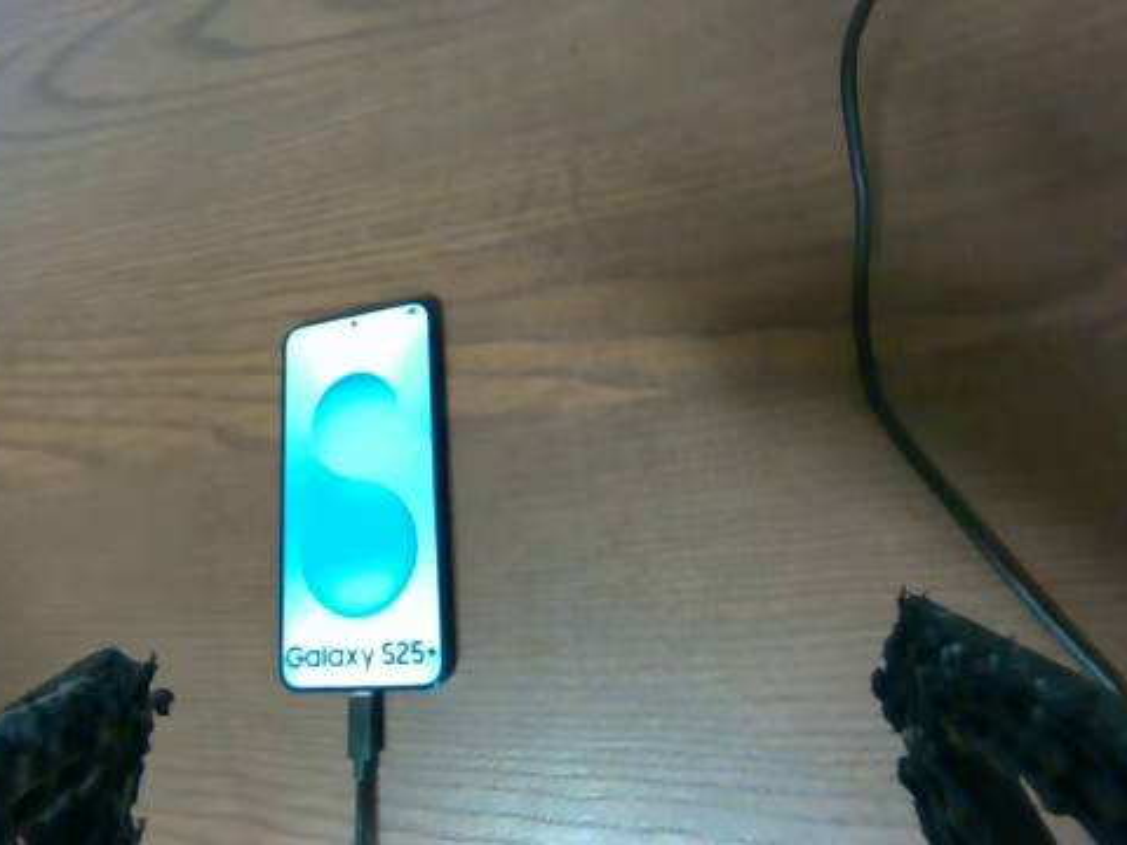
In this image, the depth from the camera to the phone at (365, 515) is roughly 12.3in.
